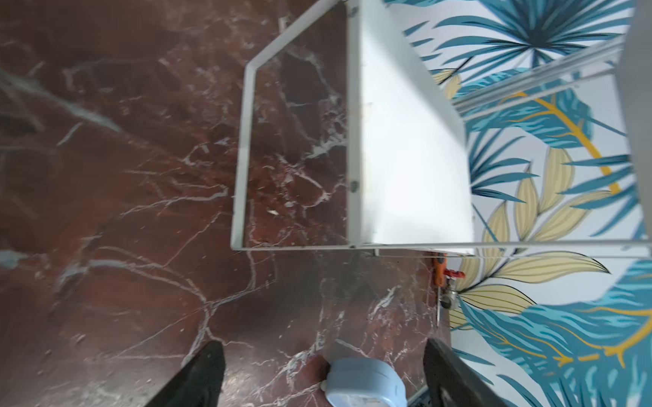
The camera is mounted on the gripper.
Q: What is the depth value of the spot at (x=106, y=328)?
Options: 1.893 m | 0.184 m | 0.871 m | 0.400 m
A: 0.184 m
Q: What is the depth value of the spot at (x=430, y=253)?
Options: 1.901 m | 1.348 m | 0.679 m | 0.957 m
A: 0.679 m
Q: What is the depth value of the spot at (x=25, y=6)?
Options: 0.083 m | 0.057 m | 0.174 m | 0.120 m
A: 0.174 m
Q: What is the depth value of the spot at (x=574, y=202)?
Options: 0.995 m | 0.630 m | 1.574 m | 0.398 m
A: 0.630 m
Q: What is the depth value of the spot at (x=206, y=374)?
Options: 0.080 m | 0.165 m
A: 0.080 m
